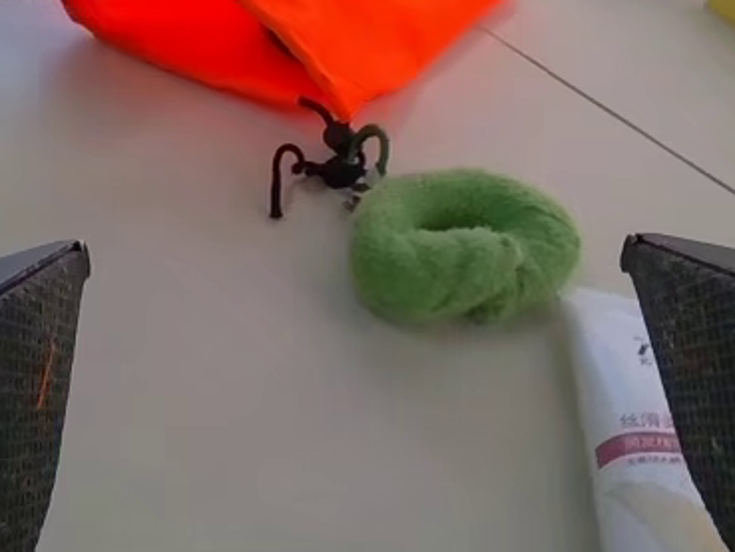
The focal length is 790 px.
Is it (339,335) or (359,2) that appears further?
(359,2)

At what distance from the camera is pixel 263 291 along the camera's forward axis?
0.214m

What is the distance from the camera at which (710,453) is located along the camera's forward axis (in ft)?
0.289

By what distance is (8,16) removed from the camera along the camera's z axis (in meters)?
0.282

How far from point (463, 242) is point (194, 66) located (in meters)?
0.128

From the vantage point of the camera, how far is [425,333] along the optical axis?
0.217m

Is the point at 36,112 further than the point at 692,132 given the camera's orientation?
No

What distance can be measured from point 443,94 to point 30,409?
0.265 m

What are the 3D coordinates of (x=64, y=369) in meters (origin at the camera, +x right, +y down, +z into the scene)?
(-0.035, 0.011, 0.088)

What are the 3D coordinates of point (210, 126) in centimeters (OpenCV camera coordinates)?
(-5.4, -5.1, 26.4)

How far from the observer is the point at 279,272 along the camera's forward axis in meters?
0.220

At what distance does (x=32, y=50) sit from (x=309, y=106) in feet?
0.337

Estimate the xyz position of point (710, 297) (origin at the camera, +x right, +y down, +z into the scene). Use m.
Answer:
(0.036, 0.002, 0.088)

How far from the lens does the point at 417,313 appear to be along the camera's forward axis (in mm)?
215

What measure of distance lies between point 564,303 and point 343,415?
0.271 feet

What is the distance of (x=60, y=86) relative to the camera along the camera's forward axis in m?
0.258

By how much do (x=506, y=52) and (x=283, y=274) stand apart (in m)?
0.195

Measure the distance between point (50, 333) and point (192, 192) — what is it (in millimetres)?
159

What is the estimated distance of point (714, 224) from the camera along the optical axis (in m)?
0.293

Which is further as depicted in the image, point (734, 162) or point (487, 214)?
point (734, 162)

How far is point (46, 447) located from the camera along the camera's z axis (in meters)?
0.080
